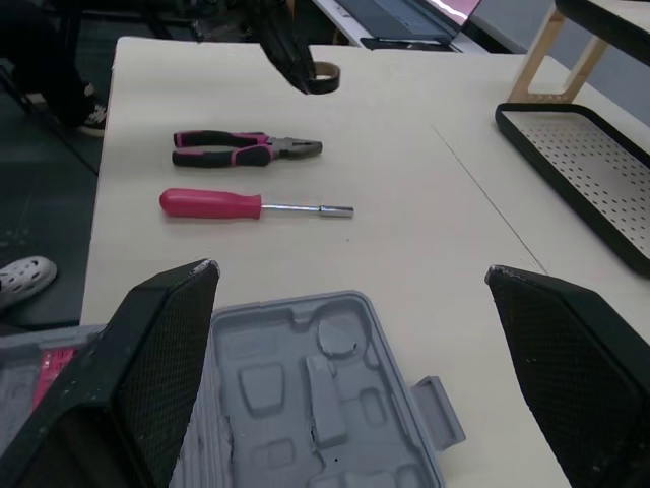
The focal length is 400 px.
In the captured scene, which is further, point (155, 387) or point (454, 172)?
point (454, 172)

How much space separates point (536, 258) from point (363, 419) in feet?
0.81

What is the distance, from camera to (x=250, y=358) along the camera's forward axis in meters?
0.26

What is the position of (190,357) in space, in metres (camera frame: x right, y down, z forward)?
(-0.027, 0.022, 0.081)

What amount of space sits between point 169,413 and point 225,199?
0.943ft

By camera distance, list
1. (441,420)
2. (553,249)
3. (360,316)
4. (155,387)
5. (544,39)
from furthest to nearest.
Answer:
(544,39), (553,249), (360,316), (441,420), (155,387)

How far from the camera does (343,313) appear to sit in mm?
291

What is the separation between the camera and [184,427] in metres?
0.08

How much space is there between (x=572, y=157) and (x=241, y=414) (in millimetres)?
471

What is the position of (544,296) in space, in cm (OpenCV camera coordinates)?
(4.3, 0.9, 7.8)

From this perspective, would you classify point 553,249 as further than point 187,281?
Yes

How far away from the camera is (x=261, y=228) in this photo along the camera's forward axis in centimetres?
35.3

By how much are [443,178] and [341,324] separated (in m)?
0.24

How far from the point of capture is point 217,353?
0.851 feet

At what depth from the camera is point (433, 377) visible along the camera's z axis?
0.24 metres

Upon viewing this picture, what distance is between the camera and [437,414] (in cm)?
23.7

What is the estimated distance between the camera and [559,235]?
409mm

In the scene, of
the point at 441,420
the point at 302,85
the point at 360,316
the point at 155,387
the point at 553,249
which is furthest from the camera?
the point at 553,249

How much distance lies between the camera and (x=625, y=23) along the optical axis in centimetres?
37.6

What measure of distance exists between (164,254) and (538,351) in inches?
11.69

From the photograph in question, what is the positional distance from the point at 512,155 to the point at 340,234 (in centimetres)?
28.3

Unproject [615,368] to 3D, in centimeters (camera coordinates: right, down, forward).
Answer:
(4.5, 1.8, 6.1)

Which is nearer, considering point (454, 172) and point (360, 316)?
point (360, 316)
